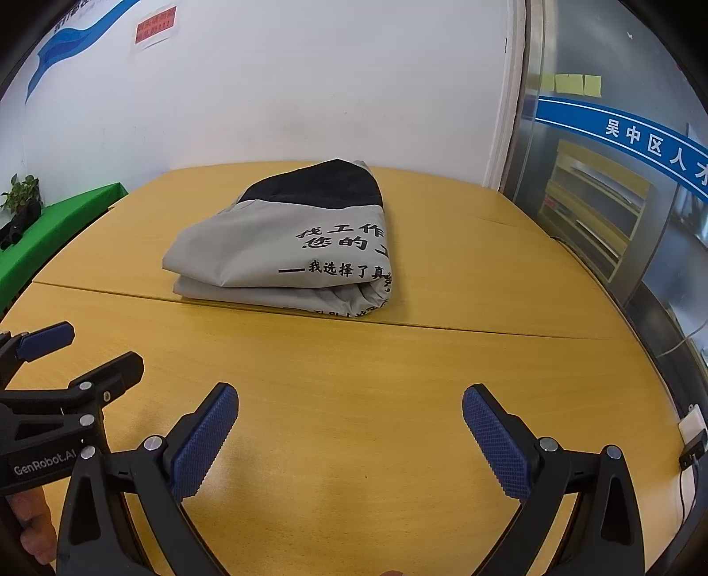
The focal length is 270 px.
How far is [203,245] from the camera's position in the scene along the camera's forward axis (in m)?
0.29

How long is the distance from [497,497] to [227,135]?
1214mm

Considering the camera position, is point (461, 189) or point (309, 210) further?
point (461, 189)

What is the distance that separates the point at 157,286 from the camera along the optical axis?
317mm

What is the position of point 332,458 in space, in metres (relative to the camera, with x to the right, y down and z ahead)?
(-0.013, 0.118, 0.186)

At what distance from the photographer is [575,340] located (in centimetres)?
30.1

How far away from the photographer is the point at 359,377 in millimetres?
247

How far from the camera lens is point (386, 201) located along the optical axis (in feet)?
2.01

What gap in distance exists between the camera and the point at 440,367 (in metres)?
0.26

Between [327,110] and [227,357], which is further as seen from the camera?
[327,110]

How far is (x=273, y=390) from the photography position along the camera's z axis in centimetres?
22.5

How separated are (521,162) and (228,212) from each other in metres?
1.03

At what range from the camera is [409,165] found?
0.90m

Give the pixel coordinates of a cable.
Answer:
[681, 495]

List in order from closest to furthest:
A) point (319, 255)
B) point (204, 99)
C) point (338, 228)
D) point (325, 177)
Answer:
point (319, 255), point (338, 228), point (325, 177), point (204, 99)

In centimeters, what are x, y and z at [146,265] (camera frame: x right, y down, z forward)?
(-33.9, -6.6, 36.0)

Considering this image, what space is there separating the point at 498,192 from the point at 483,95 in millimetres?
387

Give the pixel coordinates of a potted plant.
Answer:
(22, 195)

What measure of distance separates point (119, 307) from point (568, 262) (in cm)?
88.3

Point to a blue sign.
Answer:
(620, 146)
